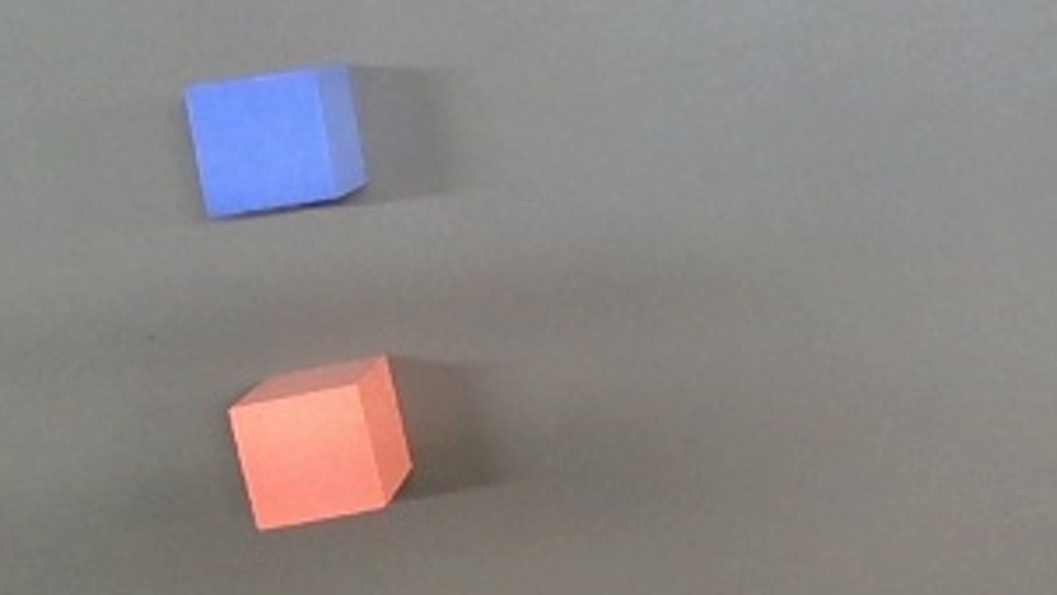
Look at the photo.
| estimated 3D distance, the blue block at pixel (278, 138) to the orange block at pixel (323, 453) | 15 cm |
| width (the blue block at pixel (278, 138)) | 7 cm |
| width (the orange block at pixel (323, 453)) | 7 cm |
